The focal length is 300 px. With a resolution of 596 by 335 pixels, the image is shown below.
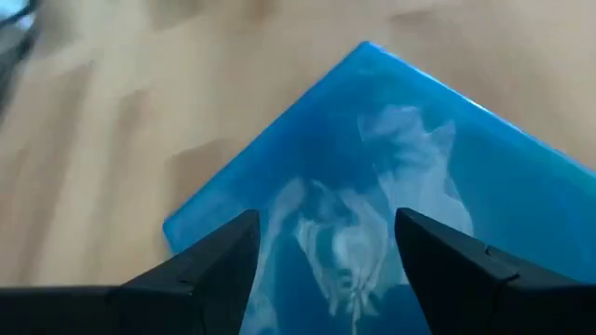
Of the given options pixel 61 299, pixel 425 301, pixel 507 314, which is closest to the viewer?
pixel 61 299

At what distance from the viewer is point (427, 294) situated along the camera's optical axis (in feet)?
0.28

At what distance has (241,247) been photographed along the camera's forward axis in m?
0.08

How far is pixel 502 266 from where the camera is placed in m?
0.06

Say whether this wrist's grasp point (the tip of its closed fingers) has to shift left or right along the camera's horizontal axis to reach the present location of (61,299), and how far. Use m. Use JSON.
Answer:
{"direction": "left", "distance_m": 0.038}

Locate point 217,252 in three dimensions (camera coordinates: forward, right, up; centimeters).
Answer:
(7.1, -2.0, -2.0)

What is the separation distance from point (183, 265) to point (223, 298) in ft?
0.04

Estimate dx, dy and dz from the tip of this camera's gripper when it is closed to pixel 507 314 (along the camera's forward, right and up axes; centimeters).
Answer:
(-5.3, 2.8, -0.9)

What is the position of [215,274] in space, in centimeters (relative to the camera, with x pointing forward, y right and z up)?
(6.6, -1.9, -2.3)

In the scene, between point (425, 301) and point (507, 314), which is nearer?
point (507, 314)

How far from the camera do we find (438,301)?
0.259ft

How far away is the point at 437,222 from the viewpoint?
0.09 meters

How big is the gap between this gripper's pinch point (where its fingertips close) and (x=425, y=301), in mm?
39

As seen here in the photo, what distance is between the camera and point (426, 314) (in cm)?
8.5

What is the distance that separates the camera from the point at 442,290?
0.250 ft

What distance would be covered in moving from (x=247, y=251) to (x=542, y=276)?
0.07m

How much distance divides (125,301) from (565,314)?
0.06 metres

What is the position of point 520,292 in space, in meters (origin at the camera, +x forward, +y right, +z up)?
(0.053, 0.039, -0.022)

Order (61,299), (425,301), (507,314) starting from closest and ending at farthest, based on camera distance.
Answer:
1. (61,299)
2. (507,314)
3. (425,301)

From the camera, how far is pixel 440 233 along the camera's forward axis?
82mm

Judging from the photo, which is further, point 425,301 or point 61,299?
point 425,301

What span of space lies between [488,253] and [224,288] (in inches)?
2.44

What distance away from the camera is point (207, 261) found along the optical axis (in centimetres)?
6.6

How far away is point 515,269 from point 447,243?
1.5 centimetres

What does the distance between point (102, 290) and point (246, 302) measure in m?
0.06
